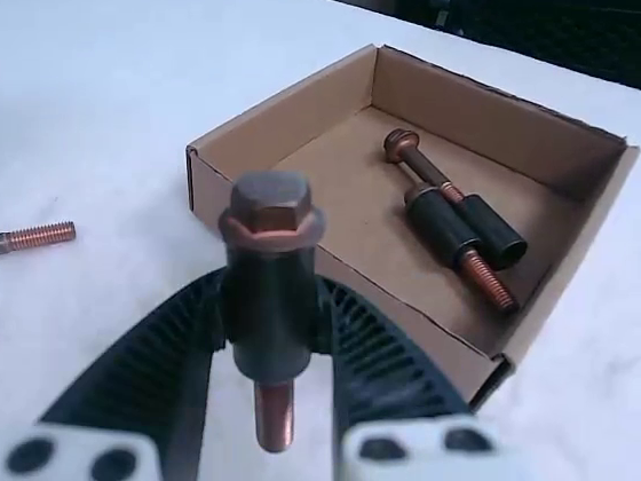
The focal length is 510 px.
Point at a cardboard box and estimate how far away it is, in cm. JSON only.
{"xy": [548, 171], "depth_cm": 28.1}
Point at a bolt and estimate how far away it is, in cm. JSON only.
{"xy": [1, 243], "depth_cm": 23.5}
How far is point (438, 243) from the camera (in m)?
0.245
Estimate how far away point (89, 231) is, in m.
0.254
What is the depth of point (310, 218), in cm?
11.1
